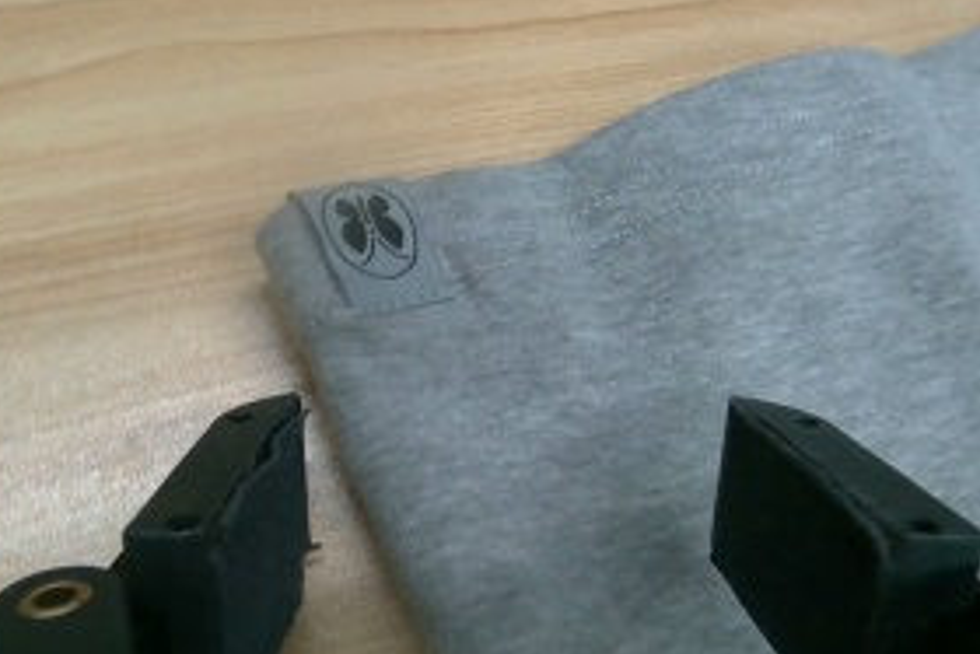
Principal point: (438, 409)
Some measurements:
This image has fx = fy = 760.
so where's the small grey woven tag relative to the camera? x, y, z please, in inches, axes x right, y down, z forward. (-0.5, -1.2, 4.7)
